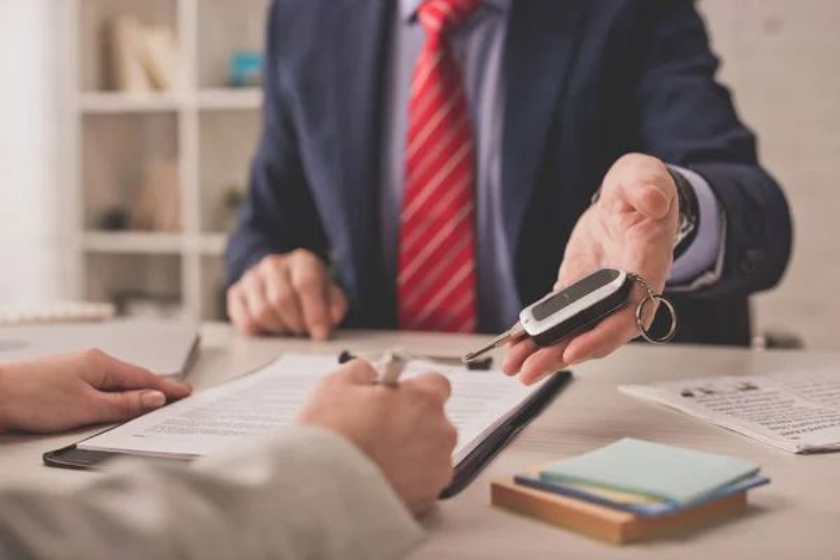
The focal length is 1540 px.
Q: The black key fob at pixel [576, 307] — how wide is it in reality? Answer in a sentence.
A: It's about 27 mm across.
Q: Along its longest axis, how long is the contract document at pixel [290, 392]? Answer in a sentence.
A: It measures roughly 298 mm.
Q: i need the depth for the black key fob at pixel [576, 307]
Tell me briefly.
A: Approximately 923 mm.
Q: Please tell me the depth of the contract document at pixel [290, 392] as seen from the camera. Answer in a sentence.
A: Its depth is about 1003 mm.
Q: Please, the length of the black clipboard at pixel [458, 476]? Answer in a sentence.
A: It comes to about 290 mm.
